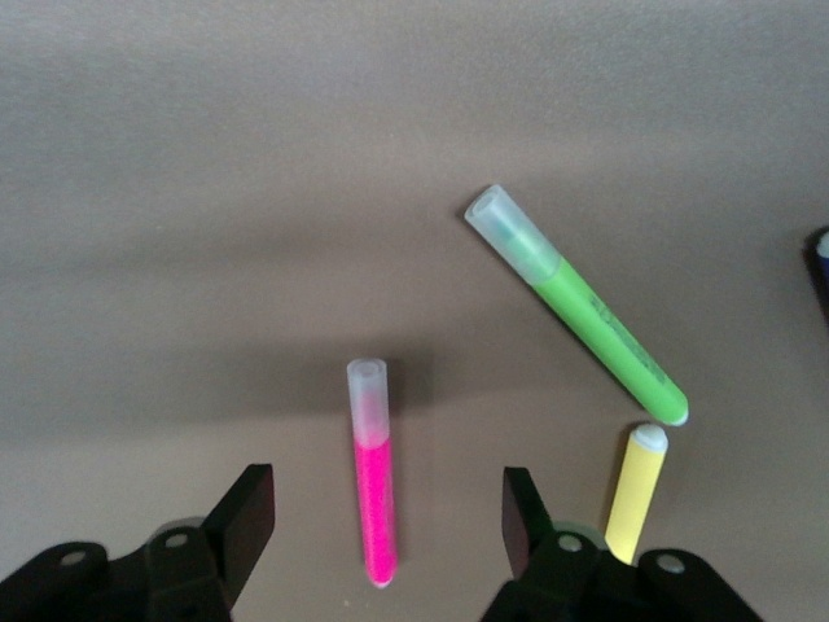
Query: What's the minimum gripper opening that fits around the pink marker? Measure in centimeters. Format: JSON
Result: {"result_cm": 1.6}
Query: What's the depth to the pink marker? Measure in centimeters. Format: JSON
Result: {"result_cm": 22.6}
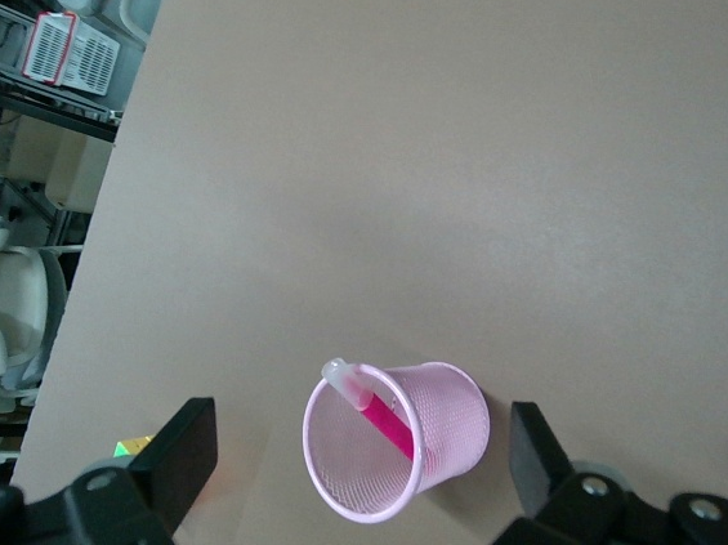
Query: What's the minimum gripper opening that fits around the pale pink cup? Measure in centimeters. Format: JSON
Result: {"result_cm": 8.4}
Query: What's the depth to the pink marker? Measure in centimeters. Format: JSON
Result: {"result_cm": 33.7}
